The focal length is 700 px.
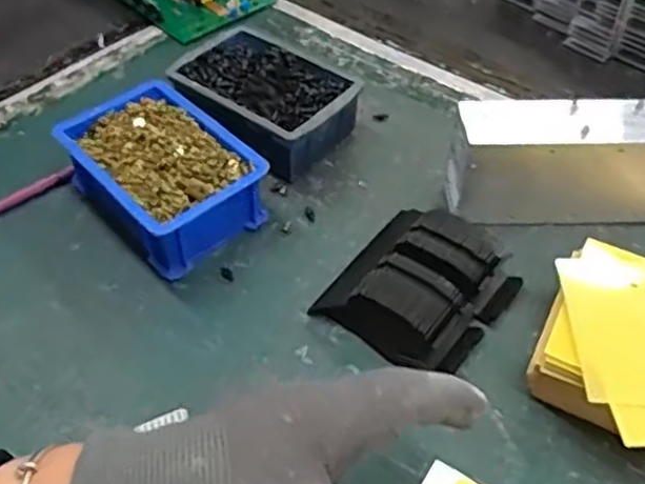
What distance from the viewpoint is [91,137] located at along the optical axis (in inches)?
20.72

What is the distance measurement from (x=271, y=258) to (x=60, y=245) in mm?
156

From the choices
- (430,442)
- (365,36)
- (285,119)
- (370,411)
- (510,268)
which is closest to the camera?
(370,411)

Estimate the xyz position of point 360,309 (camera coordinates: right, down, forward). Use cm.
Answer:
(2.4, 4.2, 44.5)

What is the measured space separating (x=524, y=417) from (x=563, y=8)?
0.442 metres

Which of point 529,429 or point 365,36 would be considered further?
point 365,36

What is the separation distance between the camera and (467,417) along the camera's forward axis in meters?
0.314

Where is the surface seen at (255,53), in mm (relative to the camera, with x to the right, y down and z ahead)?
(-58, -164, 595)

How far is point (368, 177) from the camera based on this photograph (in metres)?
0.562

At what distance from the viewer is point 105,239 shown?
1.706ft

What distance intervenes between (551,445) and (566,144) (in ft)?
0.633

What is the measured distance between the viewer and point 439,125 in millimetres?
598

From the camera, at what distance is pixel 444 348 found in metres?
0.453

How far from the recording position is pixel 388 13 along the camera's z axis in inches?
29.74

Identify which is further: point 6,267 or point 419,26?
point 419,26

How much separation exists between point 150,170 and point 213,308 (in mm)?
110

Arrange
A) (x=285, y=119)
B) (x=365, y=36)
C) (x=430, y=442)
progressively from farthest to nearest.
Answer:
1. (x=365, y=36)
2. (x=285, y=119)
3. (x=430, y=442)

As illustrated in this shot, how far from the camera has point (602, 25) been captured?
651 millimetres

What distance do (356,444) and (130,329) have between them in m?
0.230

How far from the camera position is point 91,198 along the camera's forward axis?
543 mm

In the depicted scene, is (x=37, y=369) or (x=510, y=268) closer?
(x=37, y=369)

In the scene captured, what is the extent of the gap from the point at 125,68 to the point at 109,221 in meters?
0.212

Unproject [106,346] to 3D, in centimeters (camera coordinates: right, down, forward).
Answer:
(-13.9, 6.7, 45.8)
